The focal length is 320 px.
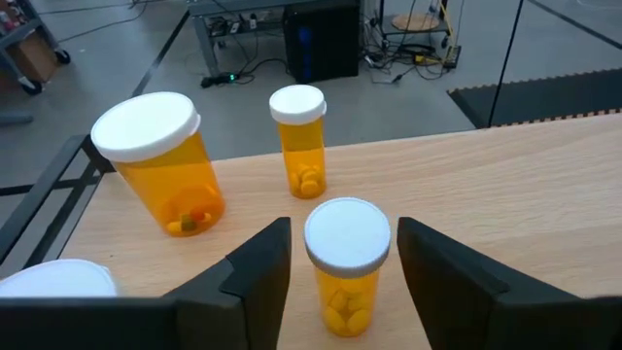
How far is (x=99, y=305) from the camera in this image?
0.04 meters

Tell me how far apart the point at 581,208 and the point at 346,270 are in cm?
15.5

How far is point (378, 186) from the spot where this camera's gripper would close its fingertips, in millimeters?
80

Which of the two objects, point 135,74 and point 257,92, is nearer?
point 257,92

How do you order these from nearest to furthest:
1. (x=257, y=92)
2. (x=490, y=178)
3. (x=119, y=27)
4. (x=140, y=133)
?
(x=140, y=133) < (x=490, y=178) < (x=257, y=92) < (x=119, y=27)

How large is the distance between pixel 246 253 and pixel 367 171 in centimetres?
12.7

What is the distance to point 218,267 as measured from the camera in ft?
0.23

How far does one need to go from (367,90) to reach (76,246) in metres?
2.13

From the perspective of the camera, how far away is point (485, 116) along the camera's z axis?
71.46 inches

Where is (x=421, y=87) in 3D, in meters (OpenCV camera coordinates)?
(0.726, -0.607, 2.111)

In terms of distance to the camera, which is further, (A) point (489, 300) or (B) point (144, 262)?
(B) point (144, 262)

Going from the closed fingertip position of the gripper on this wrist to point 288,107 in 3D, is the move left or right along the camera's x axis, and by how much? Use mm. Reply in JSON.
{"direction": "left", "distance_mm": 22}

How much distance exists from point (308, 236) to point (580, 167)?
7.44 inches

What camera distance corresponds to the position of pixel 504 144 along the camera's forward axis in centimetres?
20.4

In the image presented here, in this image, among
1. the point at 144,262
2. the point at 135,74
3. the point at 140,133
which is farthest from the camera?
the point at 135,74

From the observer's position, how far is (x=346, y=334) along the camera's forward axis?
125 millimetres

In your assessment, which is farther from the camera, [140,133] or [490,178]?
[490,178]

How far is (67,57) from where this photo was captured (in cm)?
291.0

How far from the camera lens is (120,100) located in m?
2.35

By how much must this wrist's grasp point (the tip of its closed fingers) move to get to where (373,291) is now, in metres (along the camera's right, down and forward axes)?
(0.011, 0.020, 0.000)

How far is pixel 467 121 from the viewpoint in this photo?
1.81 meters

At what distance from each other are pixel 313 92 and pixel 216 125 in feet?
6.46

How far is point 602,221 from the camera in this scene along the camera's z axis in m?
0.16

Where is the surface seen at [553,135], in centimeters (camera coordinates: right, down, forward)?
(16.1, -2.9, 20.9)

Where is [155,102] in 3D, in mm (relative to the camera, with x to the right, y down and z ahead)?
(-72, -34, 142)

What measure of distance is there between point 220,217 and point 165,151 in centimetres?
5.4

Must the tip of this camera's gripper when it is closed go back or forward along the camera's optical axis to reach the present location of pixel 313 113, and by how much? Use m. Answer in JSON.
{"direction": "forward", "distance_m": 0.037}
